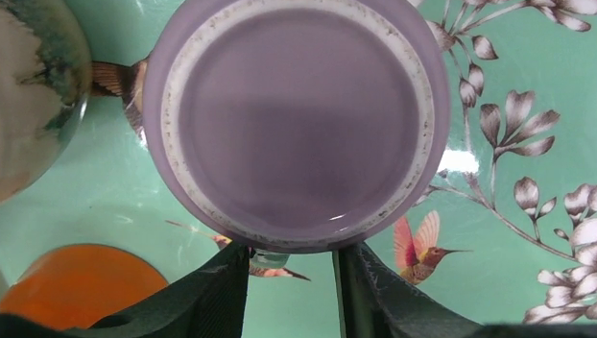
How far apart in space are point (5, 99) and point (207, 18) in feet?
0.23

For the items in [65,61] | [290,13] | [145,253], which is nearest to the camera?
[290,13]

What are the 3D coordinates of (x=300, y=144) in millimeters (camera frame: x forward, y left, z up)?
(108, -1, 6)

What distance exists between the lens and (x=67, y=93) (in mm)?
149

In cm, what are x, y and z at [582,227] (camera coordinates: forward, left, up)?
(22.3, -16.1, -3.3)

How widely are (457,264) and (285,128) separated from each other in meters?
0.17

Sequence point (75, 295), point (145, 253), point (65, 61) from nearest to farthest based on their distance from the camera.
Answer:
point (65, 61) < point (75, 295) < point (145, 253)

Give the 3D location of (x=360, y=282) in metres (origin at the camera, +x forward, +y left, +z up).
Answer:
(0.098, -0.015, -0.027)

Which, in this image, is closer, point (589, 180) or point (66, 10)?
point (66, 10)

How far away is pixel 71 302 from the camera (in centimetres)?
19.2

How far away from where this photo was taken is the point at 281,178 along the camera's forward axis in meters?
0.11

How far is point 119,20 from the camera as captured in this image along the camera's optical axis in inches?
6.96

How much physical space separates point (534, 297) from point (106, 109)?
0.26 meters

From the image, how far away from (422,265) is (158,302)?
0.18 m

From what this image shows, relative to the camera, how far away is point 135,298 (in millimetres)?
211

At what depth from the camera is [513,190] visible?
212mm

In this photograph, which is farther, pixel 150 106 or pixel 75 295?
pixel 75 295

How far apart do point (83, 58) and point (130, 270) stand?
110mm

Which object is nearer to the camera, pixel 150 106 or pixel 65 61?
pixel 150 106

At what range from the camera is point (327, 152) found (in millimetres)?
108

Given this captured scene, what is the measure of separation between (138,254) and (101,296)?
32mm

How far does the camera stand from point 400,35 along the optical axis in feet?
0.33

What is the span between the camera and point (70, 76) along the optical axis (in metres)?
0.15
